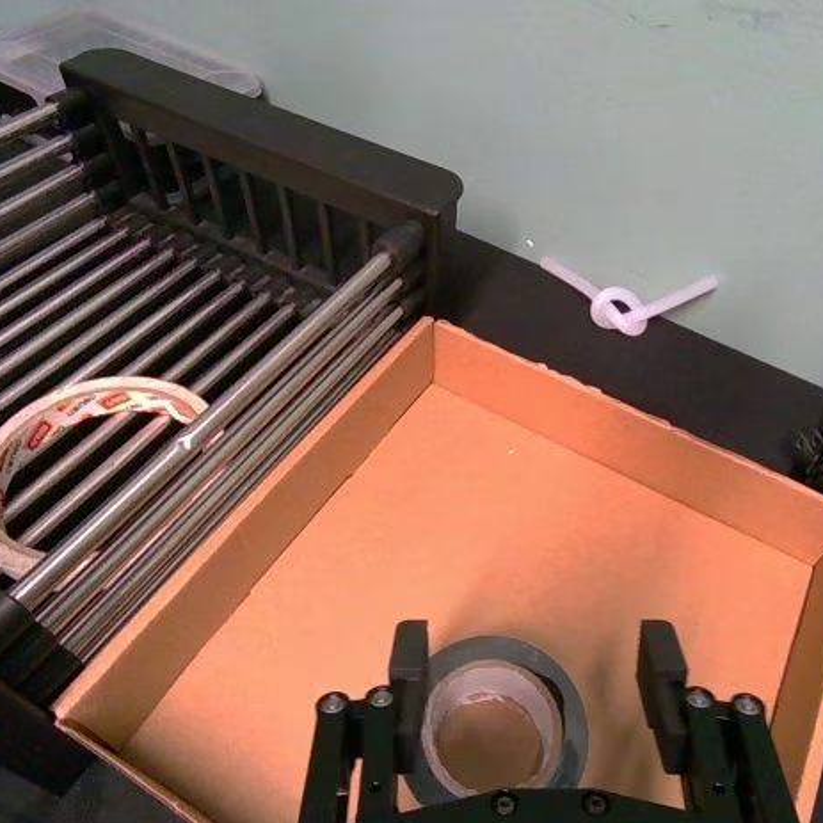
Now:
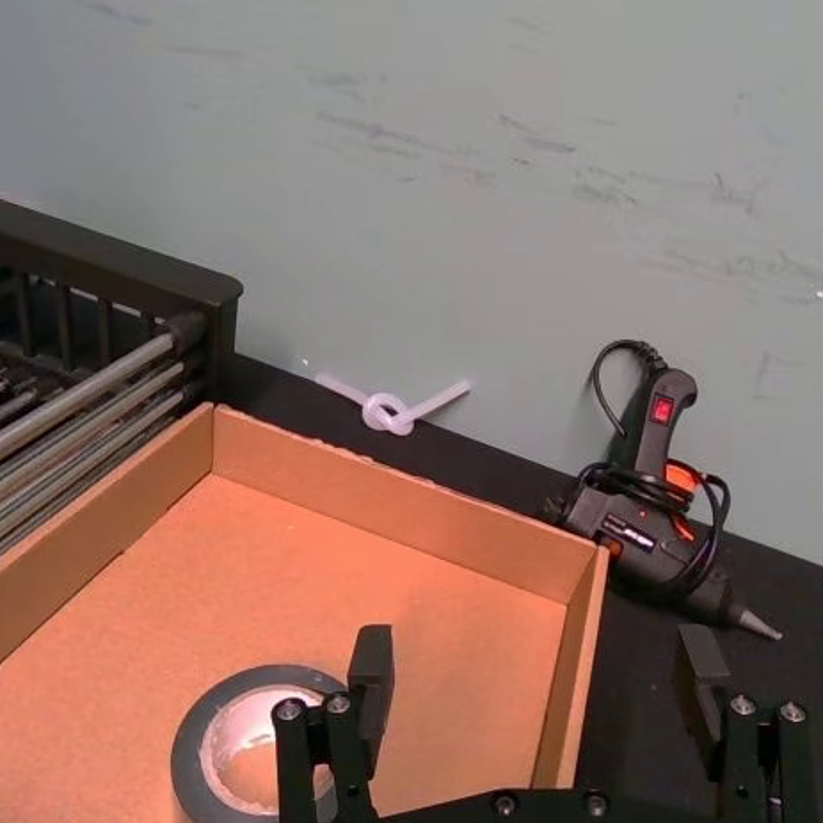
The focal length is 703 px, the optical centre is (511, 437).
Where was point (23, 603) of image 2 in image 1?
[266, 538]
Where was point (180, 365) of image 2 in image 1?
[399, 281]
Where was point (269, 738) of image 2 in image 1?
[486, 696]
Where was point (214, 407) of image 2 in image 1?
[434, 323]
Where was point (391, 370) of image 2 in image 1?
[625, 258]
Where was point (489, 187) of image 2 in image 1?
[769, 32]
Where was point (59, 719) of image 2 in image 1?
[302, 650]
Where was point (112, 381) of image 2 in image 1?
[336, 312]
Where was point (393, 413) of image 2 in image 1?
[625, 309]
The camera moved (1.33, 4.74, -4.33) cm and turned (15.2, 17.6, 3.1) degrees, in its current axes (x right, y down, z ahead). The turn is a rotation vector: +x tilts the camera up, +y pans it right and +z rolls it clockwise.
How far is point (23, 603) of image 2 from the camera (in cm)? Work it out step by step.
Same point in image 1: (266, 538)
Lens distortion: small
Corrected for the turn = (266, 538) rotated by (-15.2, -17.6, -3.1) degrees = (-41, 807)
Disparity in y = 807 - 603 = 204 px
Pixels from centre = 807 - 437 = 370 px
Depth = (focal length * move down - pixels from centre * move ahead) / disparity = (703 * 4.74 - 370 * (-4.33)) / 204 = (3332.22 - (-1602.1)) / 204 = 4934.32 / 204 = 24.2 cm
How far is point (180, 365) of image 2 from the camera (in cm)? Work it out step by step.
Same point in image 1: (399, 281)
Lens distortion: small
Corrected for the turn = (399, 281) rotated by (-15.2, -17.6, -3.1) degrees = (159, 478)
Disparity in y = 478 - 365 = 113 px
Pixels from centre = 478 - 437 = 41 px
Depth = (focal length * move down - pixels from centre * move ahead) / disparity = (703 * 4.74 - 41 * (-4.33)) / 113 = (3332.22 - (-177.53)) / 113 = 3509.75 / 113 = 31.1 cm
